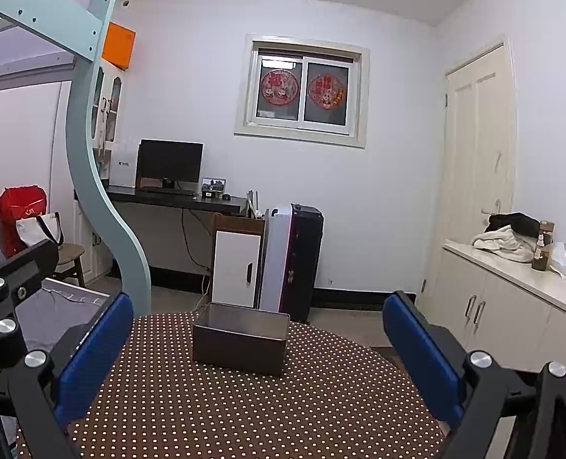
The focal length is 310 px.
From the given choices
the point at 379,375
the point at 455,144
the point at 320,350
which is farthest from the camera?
the point at 455,144

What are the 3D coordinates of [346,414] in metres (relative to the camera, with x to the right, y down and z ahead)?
(0.090, 0.250, 0.366)

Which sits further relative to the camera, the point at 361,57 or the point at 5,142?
the point at 361,57

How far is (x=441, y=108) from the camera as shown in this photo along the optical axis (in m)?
2.284

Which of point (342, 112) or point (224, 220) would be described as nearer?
point (224, 220)

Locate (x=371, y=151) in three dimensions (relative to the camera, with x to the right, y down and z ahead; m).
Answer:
(0.704, -0.598, 2.355)

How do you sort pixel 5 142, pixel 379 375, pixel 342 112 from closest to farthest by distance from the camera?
pixel 379 375, pixel 5 142, pixel 342 112

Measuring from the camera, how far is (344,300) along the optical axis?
2513 mm

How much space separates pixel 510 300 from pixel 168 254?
234.0 cm

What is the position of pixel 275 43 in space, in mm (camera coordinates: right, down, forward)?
(-35, -1474, 2204)

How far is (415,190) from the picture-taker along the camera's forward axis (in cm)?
239.6

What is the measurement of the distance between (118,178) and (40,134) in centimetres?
78.1

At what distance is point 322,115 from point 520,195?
1612mm

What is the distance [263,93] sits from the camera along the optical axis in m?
2.355

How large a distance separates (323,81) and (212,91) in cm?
90.2

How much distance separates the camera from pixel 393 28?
7.139 ft

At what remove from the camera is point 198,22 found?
2136mm

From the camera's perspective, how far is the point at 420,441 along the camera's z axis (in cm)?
30.2

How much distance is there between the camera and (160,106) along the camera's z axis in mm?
2241

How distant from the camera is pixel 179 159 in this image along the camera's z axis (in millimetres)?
2210

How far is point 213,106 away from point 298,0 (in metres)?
1.189

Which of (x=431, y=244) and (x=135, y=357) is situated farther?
(x=431, y=244)

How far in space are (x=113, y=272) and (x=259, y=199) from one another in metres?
1.402
